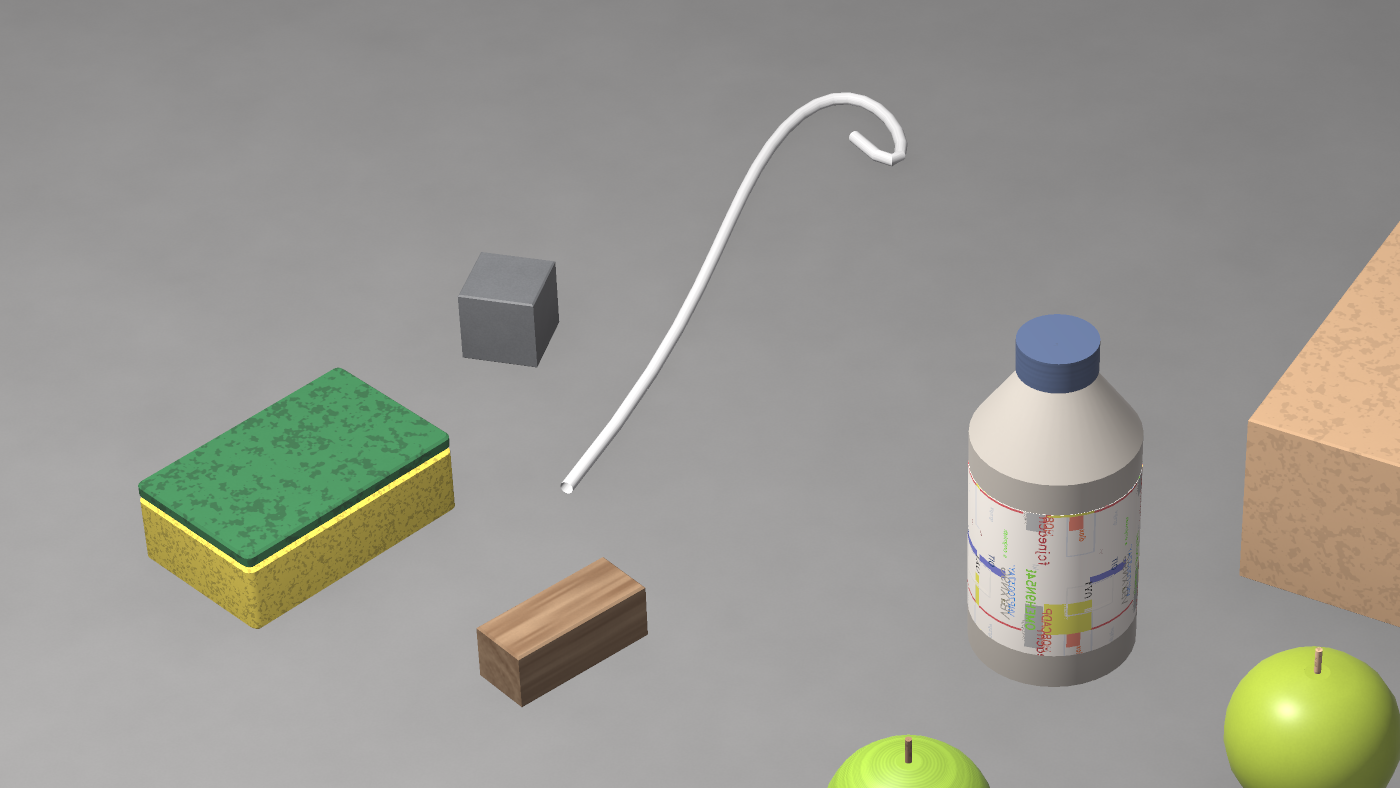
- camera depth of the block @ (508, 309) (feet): 5.7
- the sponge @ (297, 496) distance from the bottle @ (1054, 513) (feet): 1.0
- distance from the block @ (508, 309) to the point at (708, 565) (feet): 0.5
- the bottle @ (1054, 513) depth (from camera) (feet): 5.1
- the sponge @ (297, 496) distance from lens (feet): 5.4
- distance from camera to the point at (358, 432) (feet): 5.5
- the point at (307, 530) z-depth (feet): 5.3
